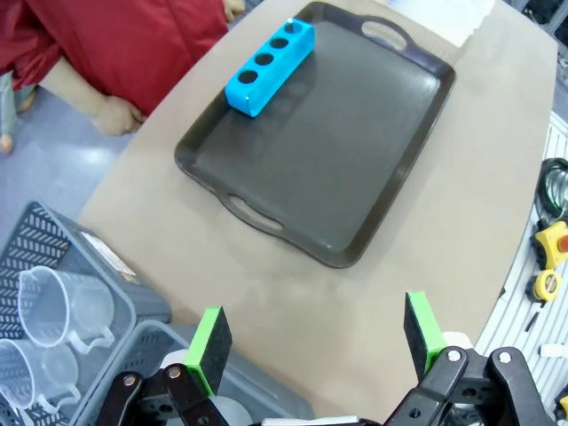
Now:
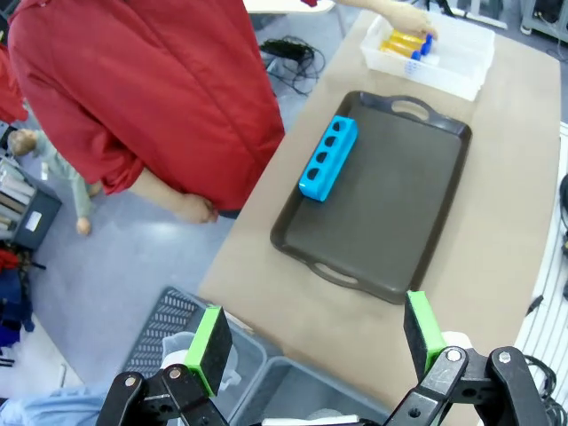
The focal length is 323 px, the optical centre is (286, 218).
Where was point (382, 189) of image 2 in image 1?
[334, 116]
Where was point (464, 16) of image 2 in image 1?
out of view
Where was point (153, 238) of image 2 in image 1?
[73, 162]
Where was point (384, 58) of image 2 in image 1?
out of view
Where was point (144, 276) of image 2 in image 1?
[57, 203]
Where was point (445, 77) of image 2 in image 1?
[434, 11]
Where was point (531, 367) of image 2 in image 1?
hidden
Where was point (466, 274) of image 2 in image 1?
[426, 243]
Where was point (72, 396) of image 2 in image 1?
out of view
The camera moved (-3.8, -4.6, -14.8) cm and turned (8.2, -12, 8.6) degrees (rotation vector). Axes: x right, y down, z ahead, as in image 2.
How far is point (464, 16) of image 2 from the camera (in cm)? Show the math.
Same point in image 1: out of view, so can't triangulate
Depth ~ 174.0 cm
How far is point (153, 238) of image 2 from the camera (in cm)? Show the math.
Same point in image 1: (73, 162)
Lens distortion: too large to triangulate
Depth ~ 183.6 cm
